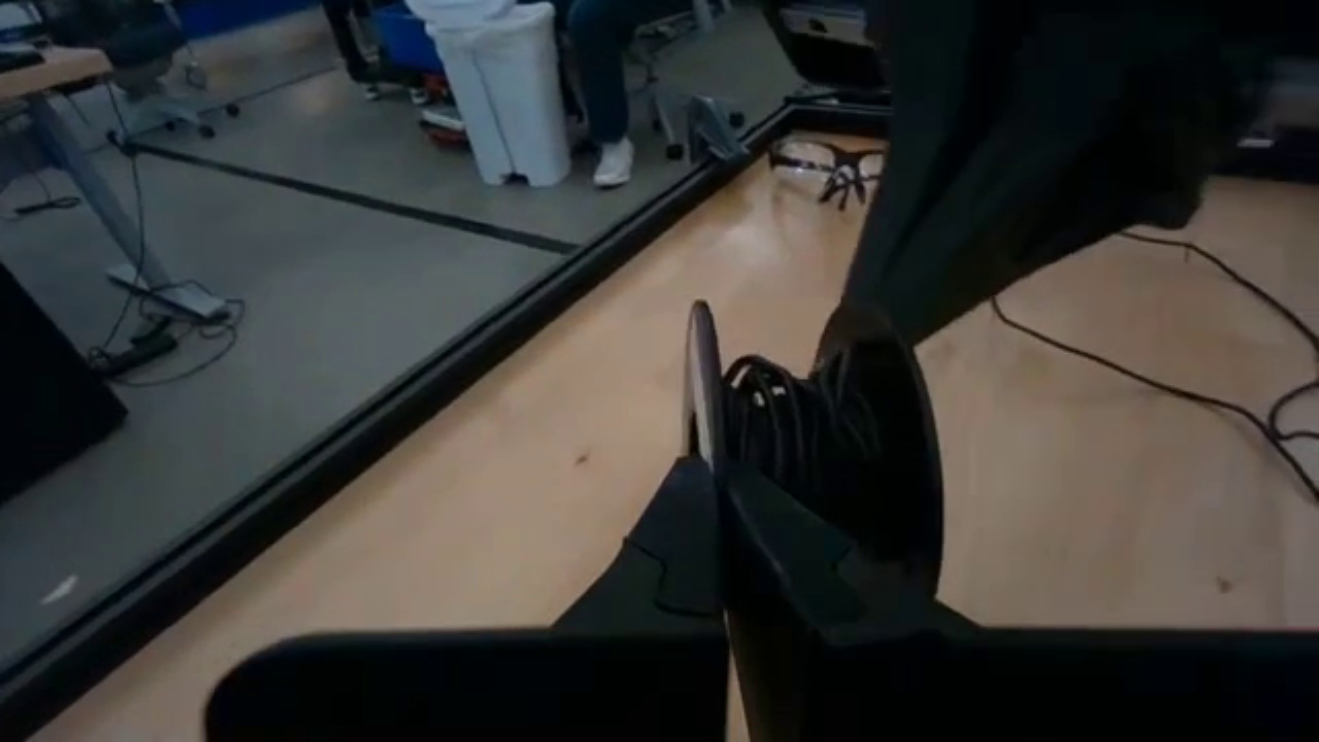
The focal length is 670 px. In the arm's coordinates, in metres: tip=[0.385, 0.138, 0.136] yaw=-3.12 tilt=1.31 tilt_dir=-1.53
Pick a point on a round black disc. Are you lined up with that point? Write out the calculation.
Round black disc: at (876, 446)
Where the gripper would land if lowered vertically: below the picture
Error right in the picture ≈ 0.031 m
Error up in the picture ≈ 0.021 m
Picture right, in the arm's axes = (cos(yaw), sin(yaw)) = (cos(-3.12), sin(-3.12)) = (-1.000, -0.022)
Picture up, in the arm's axes = (-sin(yaw), cos(yaw)) = (0.022, -1.000)
Move = error right × picture right + error up × picture up = 0.031 × (-1.000, -0.022) + 0.021 × (0.022, -1.000) = (-0.031, -0.022) m
New position = tip + move = (0.385, 0.138) + (-0.031, -0.022) = (0.354, 0.116) m
Length of the move = √((-0.031)² + (-0.022)²) = 0.038 m
Lined up (within 0.02 m)? 0.038 ≥ 0.02, so no
